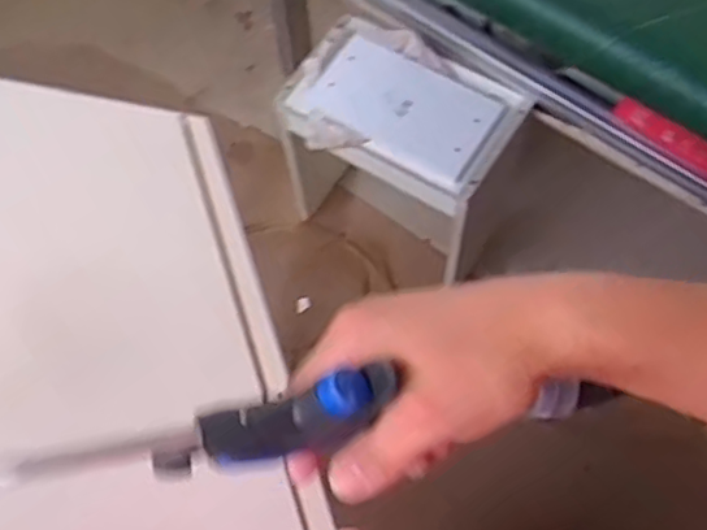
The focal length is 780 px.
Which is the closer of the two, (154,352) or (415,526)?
(154,352)

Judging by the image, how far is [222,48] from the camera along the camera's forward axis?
7.630 feet

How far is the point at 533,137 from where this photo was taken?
144.3 cm

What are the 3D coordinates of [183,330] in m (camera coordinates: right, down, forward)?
(-0.105, 0.041, 0.479)

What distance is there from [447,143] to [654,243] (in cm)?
43.6

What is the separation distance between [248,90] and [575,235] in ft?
3.286

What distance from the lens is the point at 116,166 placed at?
0.506 meters

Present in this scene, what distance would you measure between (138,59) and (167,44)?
538mm

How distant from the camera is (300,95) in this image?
138.7 cm

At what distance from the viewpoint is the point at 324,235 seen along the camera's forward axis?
184.2 cm

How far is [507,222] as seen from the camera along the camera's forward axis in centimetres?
160.3

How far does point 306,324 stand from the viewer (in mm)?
1719

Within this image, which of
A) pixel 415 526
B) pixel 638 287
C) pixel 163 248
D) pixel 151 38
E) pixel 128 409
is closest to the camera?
pixel 638 287

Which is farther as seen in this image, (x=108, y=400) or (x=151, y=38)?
(x=151, y=38)

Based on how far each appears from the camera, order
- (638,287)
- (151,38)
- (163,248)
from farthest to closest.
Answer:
(151,38)
(163,248)
(638,287)

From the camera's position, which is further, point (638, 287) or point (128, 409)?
point (128, 409)

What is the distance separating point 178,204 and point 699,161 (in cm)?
99.8

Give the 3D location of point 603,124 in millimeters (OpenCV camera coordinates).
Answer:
(431, -243, 1342)

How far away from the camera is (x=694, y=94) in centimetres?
83.8

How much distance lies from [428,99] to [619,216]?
1.375 ft

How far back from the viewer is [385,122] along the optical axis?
136.0cm

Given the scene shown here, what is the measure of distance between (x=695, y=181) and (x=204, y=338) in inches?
41.11

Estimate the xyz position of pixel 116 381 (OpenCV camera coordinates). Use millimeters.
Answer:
(-138, 68, 448)
